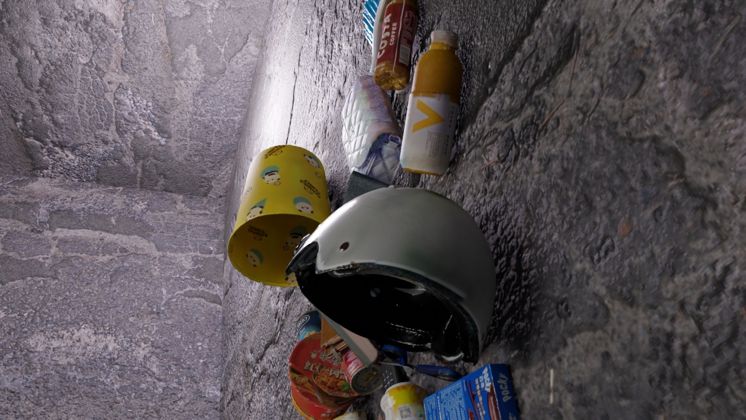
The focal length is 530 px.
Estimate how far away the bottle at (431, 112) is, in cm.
71.9
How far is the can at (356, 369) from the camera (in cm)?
85.9
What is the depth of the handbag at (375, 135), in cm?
93.0
